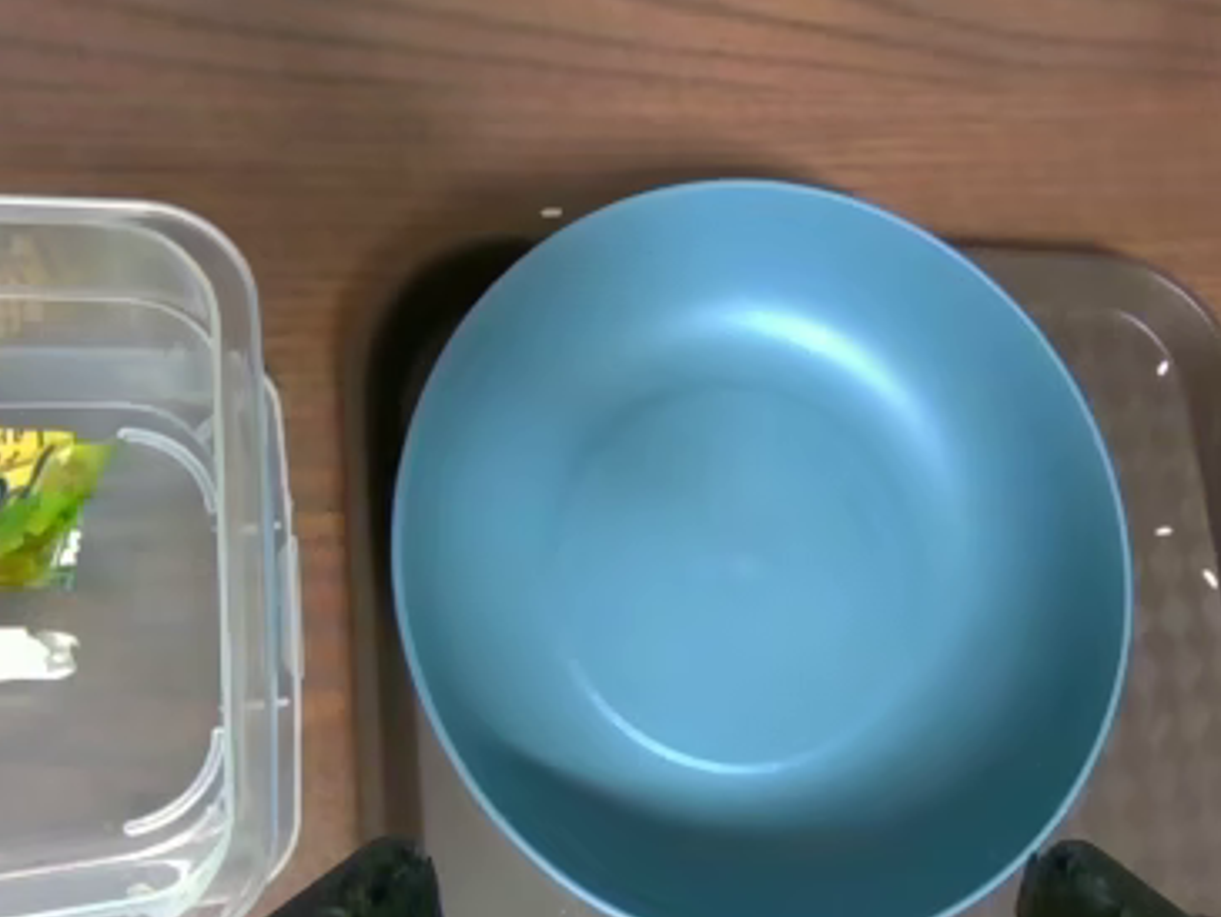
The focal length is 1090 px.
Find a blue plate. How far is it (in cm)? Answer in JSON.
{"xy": [761, 533], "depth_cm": 32.9}
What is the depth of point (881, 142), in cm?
37.5
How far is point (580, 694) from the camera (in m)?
0.30
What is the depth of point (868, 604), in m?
0.34
